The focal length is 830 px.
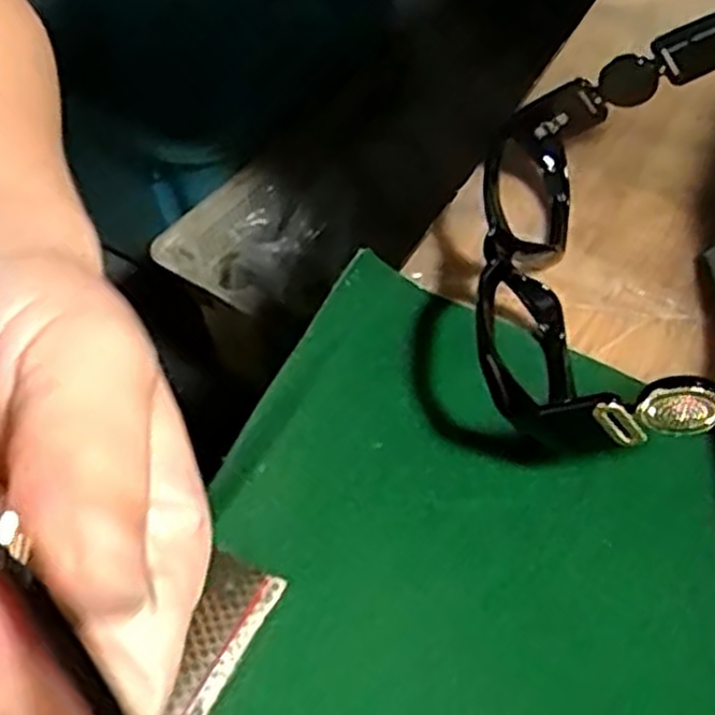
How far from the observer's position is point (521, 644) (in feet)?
0.72

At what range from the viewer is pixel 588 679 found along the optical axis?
0.21 metres

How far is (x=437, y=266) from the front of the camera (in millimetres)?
295

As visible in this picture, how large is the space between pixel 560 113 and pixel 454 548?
16.2 cm

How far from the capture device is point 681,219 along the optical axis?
0.987 feet

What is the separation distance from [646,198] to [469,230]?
7.2 centimetres

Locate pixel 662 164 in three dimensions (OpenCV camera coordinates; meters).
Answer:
(0.123, -0.077, 0.316)

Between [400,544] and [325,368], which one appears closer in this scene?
[400,544]

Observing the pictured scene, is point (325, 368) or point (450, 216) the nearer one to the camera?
point (325, 368)

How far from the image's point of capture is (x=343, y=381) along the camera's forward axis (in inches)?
10.41

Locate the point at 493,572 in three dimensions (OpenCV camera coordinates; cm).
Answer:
(3.7, 5.7, 22.9)

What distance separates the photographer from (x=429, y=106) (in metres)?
1.06

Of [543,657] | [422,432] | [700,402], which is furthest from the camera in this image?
[422,432]

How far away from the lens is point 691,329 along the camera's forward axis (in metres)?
0.28

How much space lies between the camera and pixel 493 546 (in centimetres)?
23.3

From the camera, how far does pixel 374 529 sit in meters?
0.24

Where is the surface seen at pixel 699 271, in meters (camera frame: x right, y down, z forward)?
(0.123, -0.030, 0.285)

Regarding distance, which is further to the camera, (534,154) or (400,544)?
(534,154)

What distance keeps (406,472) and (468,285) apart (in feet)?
0.24

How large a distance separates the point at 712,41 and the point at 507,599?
0.620 ft

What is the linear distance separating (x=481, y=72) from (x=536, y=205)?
760 millimetres

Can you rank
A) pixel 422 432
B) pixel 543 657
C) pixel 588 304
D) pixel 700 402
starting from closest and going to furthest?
pixel 700 402
pixel 543 657
pixel 422 432
pixel 588 304

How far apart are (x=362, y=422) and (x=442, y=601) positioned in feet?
0.19
